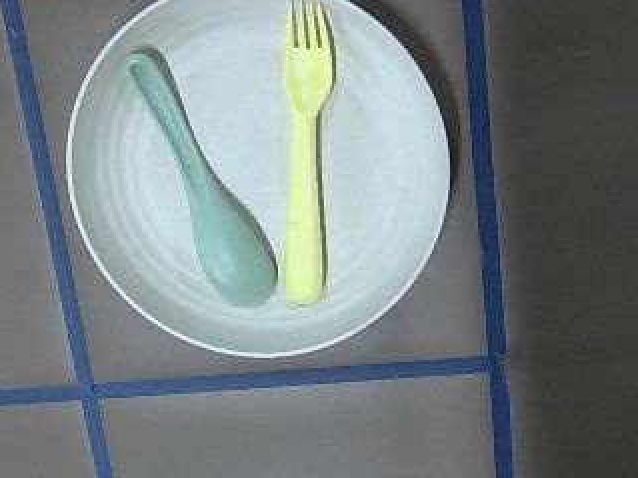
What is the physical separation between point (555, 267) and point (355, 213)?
0.367 ft

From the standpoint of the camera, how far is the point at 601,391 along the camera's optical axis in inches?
20.43

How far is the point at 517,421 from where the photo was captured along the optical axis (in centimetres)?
52.8

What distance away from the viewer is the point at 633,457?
52.8 cm

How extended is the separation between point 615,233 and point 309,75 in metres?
0.18

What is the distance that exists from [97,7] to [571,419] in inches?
13.61

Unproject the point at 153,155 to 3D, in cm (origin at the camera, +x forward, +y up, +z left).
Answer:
(50.8, 4.6, 9.2)

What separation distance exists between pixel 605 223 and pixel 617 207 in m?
0.01

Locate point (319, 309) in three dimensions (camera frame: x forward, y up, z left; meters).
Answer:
(0.521, -0.039, 0.000)

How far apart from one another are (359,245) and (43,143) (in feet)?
0.61

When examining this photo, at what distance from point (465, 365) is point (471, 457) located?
5.7 centimetres

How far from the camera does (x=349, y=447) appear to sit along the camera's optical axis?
54.3 cm

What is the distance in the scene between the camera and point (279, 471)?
1.808 feet

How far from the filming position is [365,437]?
0.54 metres

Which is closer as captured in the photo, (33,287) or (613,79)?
(613,79)

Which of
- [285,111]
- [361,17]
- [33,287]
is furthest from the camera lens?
[33,287]

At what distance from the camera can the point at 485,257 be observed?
50.6 centimetres

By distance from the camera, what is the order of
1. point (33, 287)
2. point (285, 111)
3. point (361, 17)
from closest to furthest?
point (361, 17) → point (285, 111) → point (33, 287)

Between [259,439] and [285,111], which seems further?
[259,439]

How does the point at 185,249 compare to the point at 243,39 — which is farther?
the point at 185,249

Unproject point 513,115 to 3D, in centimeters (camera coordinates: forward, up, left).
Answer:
(48.5, 6.5, -10.1)

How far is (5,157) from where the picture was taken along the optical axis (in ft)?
1.69

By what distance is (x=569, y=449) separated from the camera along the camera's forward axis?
0.53 metres
